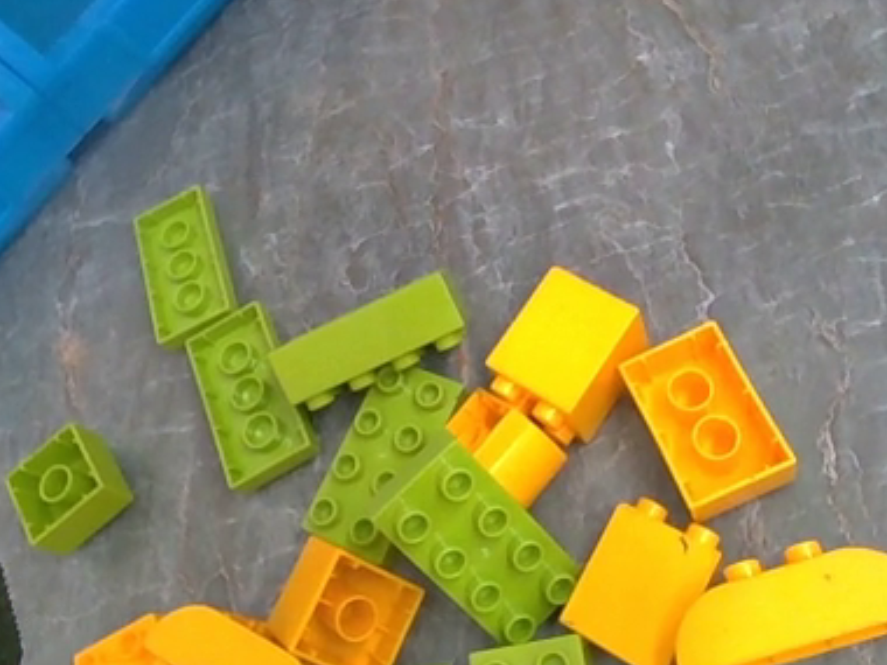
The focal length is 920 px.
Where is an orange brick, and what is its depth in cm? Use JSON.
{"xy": [341, 617], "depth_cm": 26.7}
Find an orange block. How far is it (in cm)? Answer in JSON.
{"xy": [724, 451], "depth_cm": 26.0}
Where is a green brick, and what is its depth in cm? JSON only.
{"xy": [334, 358], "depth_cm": 30.2}
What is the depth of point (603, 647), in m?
0.250
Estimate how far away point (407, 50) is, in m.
0.394
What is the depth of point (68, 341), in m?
0.378
